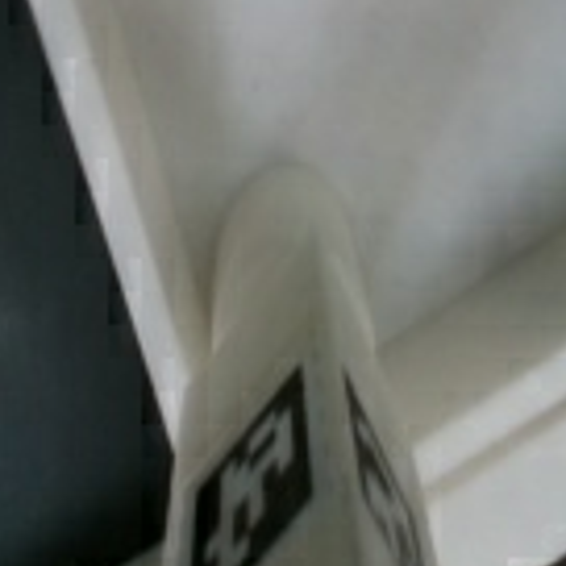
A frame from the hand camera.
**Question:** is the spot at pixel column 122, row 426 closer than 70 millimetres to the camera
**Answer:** No

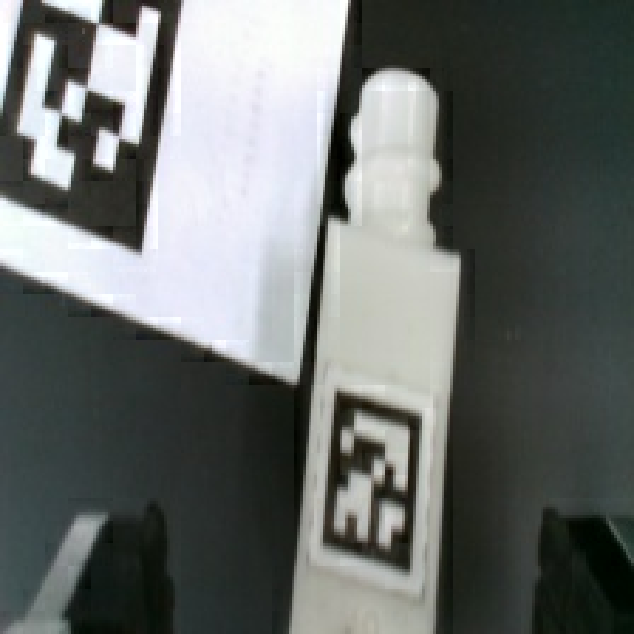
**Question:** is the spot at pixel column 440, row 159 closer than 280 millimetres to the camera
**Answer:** Yes

